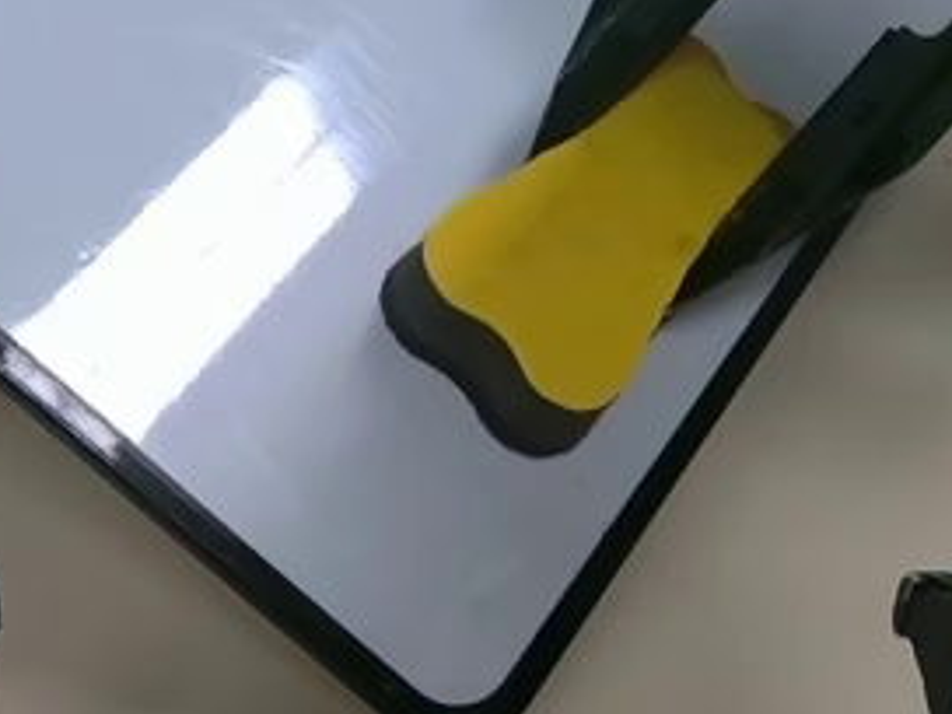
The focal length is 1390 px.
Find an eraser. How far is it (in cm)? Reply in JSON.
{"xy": [589, 271], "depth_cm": 19.5}
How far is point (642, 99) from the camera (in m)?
0.204
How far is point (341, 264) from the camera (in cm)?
19.6
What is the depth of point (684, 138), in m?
0.204
